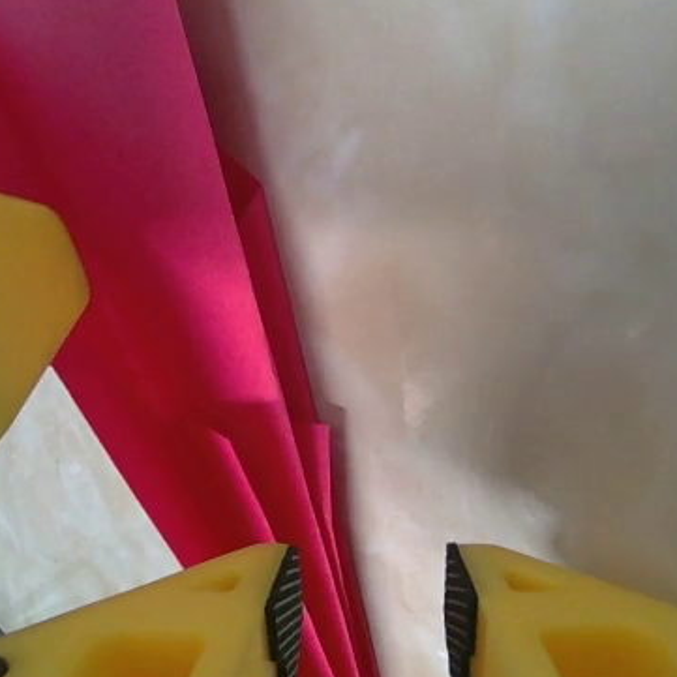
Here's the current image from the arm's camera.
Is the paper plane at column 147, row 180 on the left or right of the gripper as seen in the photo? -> Left
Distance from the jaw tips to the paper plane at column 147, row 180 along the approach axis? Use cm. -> 5.9 centimeters
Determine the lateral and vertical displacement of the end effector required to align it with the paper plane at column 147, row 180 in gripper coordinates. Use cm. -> Left: 4.0 centimeters; up: 3.4 centimeters
